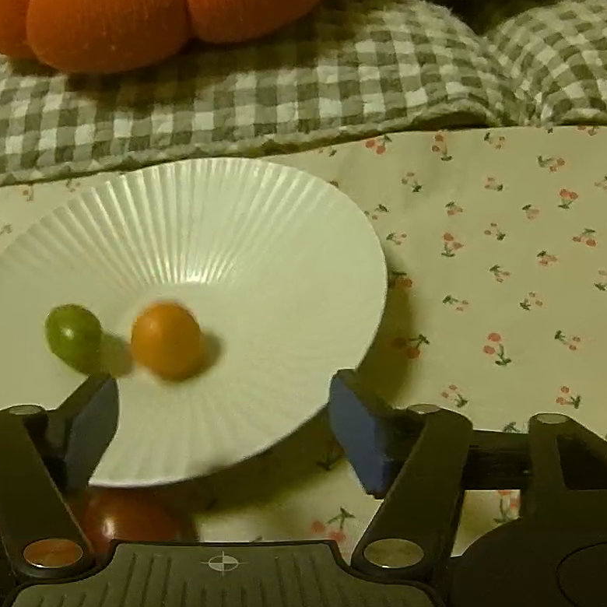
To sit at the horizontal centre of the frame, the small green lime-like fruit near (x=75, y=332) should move right.
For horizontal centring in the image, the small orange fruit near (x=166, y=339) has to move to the right.
